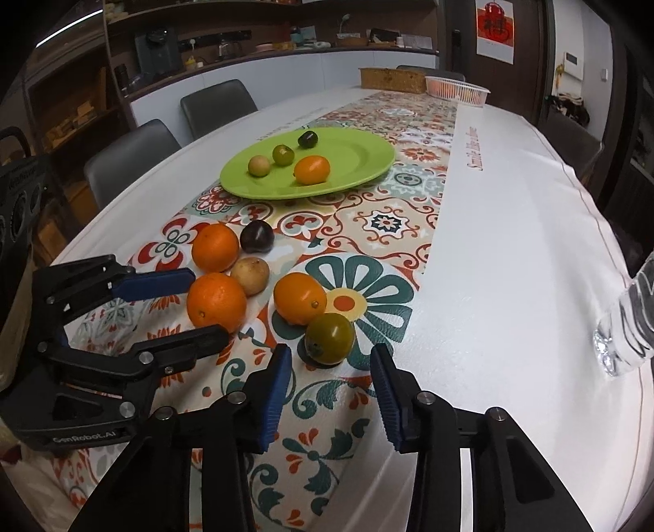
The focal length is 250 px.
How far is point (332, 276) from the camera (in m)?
0.180
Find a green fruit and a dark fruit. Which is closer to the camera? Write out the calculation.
Green fruit: pixel (330, 335), depth ≈ 12.6 cm
Dark fruit: pixel (257, 237), depth ≈ 18.9 cm
Compare the depths: 12.6 < 18.9
Answer: green fruit
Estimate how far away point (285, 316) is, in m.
0.142
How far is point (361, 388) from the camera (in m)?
0.129
